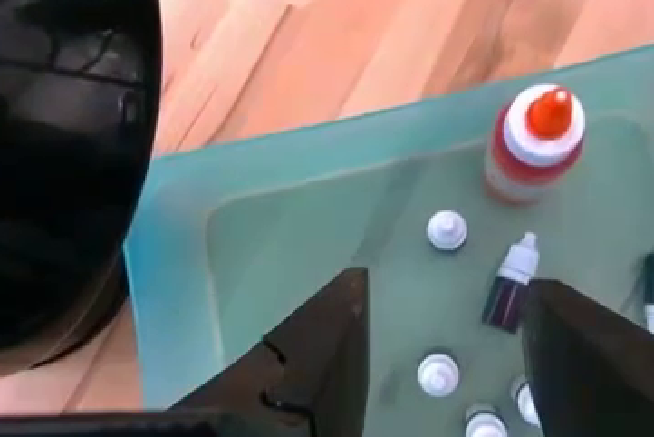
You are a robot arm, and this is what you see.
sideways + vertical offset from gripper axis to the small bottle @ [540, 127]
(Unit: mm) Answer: right 39, up 8
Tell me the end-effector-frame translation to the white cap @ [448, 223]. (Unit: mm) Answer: right 12, down 46, forward 144
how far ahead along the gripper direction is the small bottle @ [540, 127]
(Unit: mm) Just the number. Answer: 102
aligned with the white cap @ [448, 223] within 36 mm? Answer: Nope
